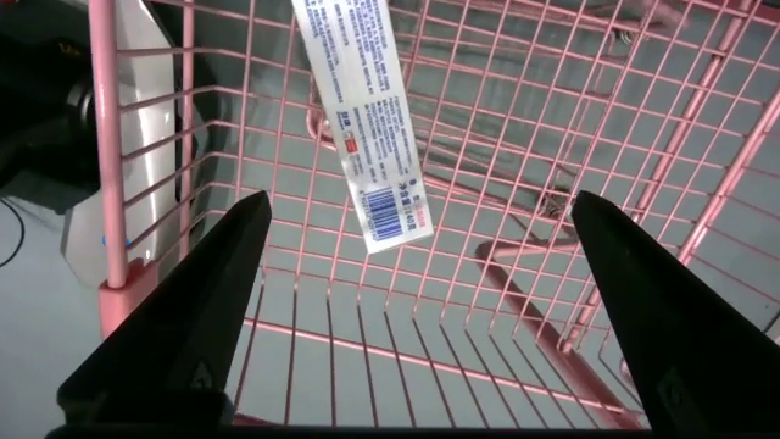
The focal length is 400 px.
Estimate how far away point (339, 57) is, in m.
0.194
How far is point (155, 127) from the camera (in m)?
0.663
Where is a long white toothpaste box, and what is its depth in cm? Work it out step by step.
Position in the image: (363, 116)
Edges: (330, 127), (408, 105)
Span in the image = sqrt((408 - 330)^2 + (127 - 105)^2) = 81 px
Physical span: about 4.3 cm
Depth = focal length * physical span / span in the image = 400 * 4.3 / 81 = 21.2 cm
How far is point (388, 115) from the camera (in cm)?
21.1
